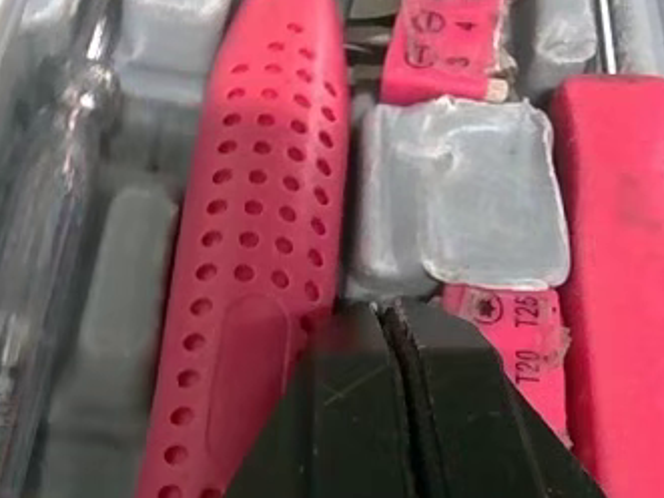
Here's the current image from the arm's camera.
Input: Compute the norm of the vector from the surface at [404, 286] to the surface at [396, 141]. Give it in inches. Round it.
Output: 1
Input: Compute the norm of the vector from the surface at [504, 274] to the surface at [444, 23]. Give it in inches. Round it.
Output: 2
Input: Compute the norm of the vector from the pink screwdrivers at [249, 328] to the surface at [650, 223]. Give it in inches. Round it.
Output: 2
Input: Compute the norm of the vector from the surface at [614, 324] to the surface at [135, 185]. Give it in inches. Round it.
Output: 3
